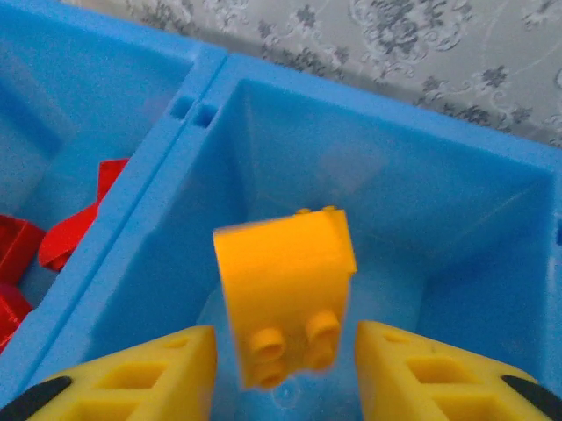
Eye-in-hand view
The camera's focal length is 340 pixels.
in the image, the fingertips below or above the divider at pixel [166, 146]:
below
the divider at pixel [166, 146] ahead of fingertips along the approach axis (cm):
6.0
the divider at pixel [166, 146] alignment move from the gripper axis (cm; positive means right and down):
-4.5, -3.8
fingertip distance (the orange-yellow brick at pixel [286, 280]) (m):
0.024
